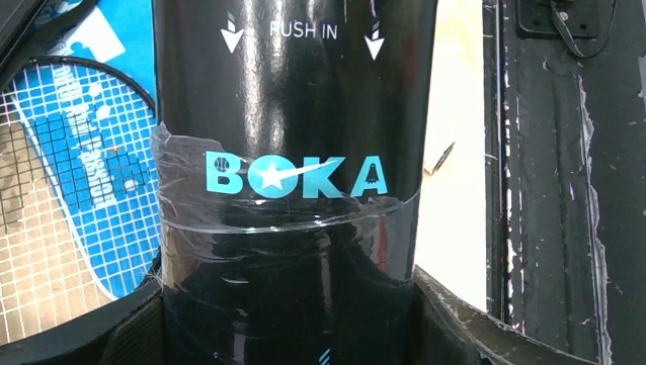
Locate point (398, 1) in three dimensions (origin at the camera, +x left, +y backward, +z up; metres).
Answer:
(-0.014, -0.079, 0.033)

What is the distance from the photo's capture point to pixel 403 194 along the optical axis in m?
0.091

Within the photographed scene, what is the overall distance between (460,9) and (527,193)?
190 mm

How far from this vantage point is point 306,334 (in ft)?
0.279

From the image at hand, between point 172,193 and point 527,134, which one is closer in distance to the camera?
point 172,193

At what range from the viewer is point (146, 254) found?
30.6 centimetres

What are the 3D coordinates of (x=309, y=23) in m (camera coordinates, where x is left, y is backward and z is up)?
(0.002, -0.075, 0.027)

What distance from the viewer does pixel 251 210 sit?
0.263ft

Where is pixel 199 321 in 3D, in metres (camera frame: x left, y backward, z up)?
(0.025, -0.088, -0.028)

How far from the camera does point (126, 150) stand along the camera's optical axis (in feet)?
1.124

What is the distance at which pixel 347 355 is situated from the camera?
8.9cm

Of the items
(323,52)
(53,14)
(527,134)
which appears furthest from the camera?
(53,14)

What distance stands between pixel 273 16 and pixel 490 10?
1.305 feet

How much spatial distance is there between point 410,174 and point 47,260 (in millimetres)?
308

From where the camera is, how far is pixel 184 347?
3.60 inches

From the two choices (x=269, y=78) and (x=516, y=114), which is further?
(x=516, y=114)

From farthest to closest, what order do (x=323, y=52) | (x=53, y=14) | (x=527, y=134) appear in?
(x=53, y=14)
(x=527, y=134)
(x=323, y=52)

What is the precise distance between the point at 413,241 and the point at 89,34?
1.333ft

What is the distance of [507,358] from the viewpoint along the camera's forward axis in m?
0.073

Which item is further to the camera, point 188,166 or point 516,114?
point 516,114

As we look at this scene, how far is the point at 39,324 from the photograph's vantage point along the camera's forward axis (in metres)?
0.292

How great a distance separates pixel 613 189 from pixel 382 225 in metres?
0.320

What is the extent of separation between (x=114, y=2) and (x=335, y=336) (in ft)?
1.415
